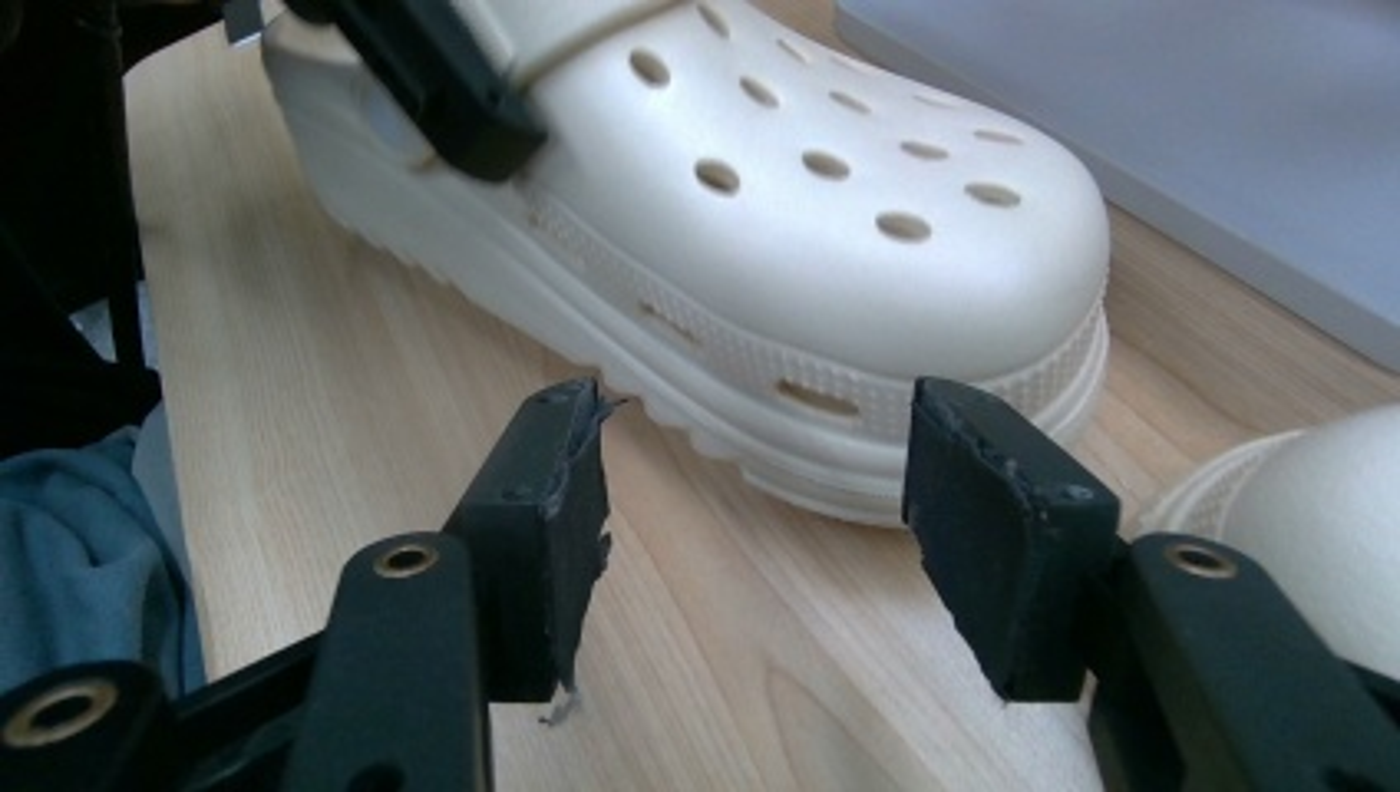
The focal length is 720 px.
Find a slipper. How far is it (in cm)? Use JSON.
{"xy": [784, 235], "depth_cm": 13.5}
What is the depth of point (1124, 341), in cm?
19.1
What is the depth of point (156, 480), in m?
0.239
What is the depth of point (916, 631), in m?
0.163
